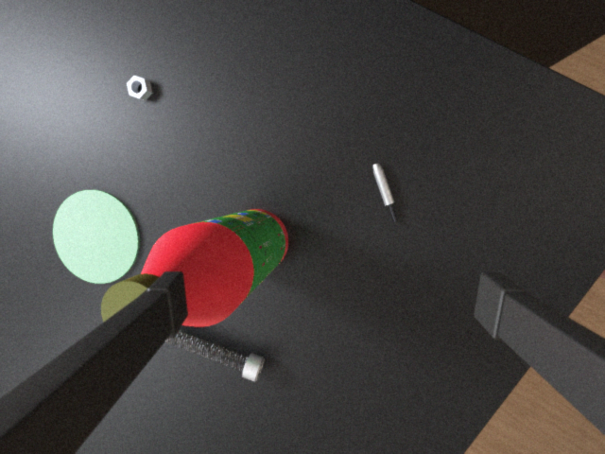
i need the depth for the bolt near (220, 355)
Tell me briefly. -> The bolt near (220, 355) sits about 34.5 centimeters away.
Quick one: depth of the coaster near (96, 236)? Tell me briefly. -> Close to 36.6 centimeters.
Can you tell if the nut near (134, 88) is closer to the camera than the bottle near (210, 264)? Answer yes or no. -> No.
Compare point (114, 297) with the plug near (384, 189): which one is closer to the camera? Tell me briefly. -> That's point (114, 297).
From this vantage point, how far off is point (353, 75)? Tell me briefly. -> Its depth is about 30.7 centimeters.
depth of point (278, 173)
Tell me briefly. -> Maybe 32.9 centimeters.
Report the depth value at point (388, 47). Tell me briefly. -> 29.9 centimeters from the camera.
How far apart are the coaster near (96, 236) and the bolt near (220, 355) in real space, point to point? Tell me briefly. -> It's about 18.7 centimeters.
